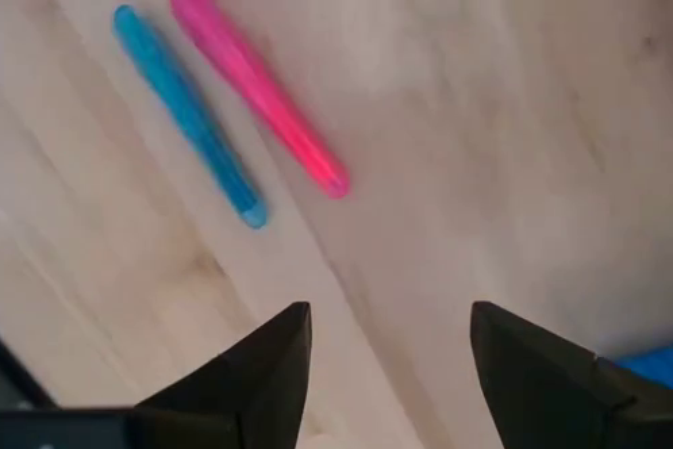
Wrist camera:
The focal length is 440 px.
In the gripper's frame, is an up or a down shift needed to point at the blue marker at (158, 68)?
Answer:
up
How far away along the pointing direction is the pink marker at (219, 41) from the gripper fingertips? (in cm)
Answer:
6.3
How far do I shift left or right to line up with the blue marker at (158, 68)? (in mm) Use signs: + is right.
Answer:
-79
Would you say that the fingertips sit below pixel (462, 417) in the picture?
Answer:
no
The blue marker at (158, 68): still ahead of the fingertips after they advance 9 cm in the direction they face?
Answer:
no
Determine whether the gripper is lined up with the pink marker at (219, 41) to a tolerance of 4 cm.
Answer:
no
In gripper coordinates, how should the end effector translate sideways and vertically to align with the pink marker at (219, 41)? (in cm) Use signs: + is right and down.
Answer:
(-5.5, -7.0)
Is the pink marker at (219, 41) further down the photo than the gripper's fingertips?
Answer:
no
